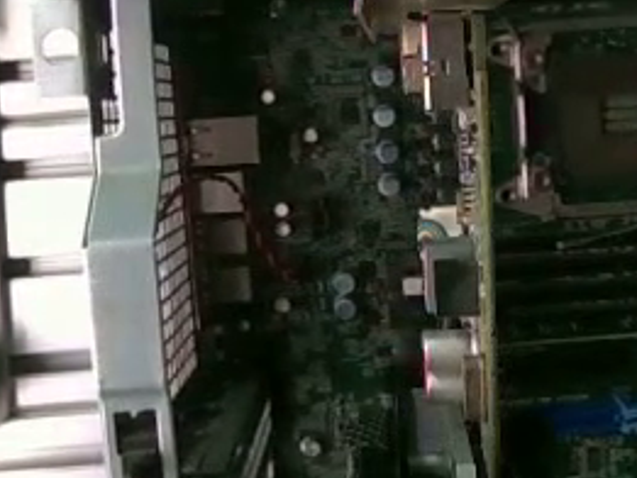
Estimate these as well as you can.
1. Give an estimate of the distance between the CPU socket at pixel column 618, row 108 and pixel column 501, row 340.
99 mm
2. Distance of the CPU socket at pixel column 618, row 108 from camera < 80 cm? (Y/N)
Y
